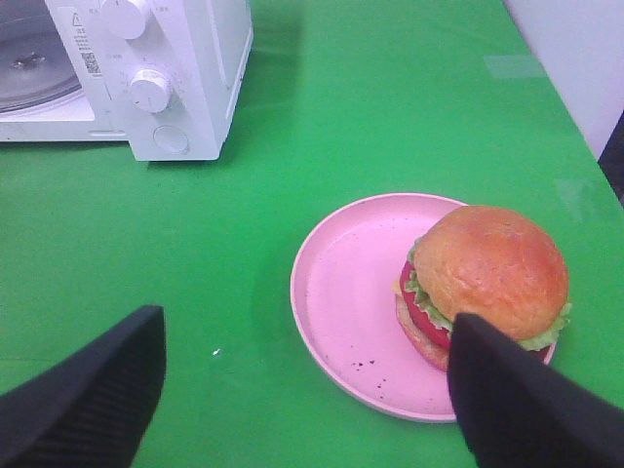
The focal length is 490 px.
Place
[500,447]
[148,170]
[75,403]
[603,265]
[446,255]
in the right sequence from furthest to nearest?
[148,170], [603,265], [446,255], [500,447], [75,403]

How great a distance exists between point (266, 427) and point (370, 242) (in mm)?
183

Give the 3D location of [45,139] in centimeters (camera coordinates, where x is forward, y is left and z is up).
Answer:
(55.7, 30.2, 8.7)

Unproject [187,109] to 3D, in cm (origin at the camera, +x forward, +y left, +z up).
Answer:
(47.8, 12.2, 10.5)

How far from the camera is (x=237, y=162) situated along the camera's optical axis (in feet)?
1.781

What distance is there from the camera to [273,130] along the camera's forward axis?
1.896 feet

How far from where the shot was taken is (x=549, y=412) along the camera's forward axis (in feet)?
0.269

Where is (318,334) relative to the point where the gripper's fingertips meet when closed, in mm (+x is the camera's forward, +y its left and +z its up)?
(268, -4, -63)

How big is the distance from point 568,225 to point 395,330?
20.7cm

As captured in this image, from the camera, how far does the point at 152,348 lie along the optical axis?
0.105m

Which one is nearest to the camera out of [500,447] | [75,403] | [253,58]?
[75,403]

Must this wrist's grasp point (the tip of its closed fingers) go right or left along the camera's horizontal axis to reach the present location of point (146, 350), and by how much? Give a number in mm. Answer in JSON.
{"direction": "left", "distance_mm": 35}

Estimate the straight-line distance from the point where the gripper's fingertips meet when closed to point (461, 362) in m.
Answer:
0.035

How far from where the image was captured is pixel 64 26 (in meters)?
0.423

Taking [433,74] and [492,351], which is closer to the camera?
[492,351]

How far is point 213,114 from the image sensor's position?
0.492 metres

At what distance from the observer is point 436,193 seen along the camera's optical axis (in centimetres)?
49.8

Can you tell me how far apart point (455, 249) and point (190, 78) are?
0.287 meters

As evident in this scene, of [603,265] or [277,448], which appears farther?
[603,265]

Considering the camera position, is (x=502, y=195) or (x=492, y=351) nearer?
(x=492, y=351)

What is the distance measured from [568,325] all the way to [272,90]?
433 millimetres

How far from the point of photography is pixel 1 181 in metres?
0.543

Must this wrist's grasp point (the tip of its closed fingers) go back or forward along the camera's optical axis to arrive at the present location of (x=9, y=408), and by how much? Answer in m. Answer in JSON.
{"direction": "back", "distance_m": 0.049}

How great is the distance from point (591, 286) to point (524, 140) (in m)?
0.193

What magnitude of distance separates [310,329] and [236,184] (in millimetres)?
195

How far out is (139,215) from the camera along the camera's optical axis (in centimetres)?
49.5

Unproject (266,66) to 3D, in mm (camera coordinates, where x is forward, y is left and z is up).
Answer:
(674, 63, 207)
